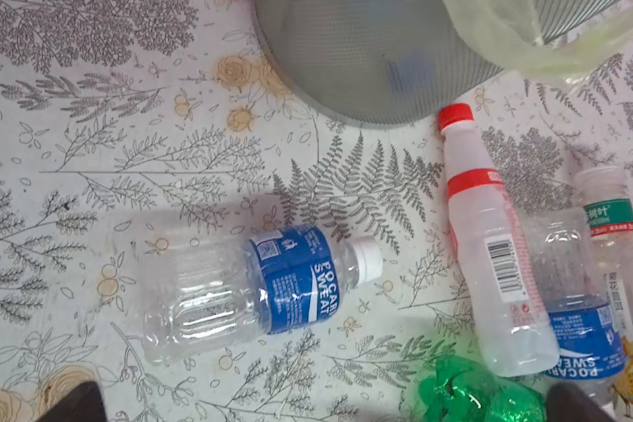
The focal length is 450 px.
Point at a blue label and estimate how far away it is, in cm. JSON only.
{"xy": [296, 265], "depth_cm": 28.9}
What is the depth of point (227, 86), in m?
0.373
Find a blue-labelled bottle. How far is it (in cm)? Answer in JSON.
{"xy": [224, 292], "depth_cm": 33.1}
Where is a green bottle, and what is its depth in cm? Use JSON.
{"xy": [480, 413], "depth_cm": 30.6}
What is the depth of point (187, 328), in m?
0.318
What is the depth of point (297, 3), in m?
0.292
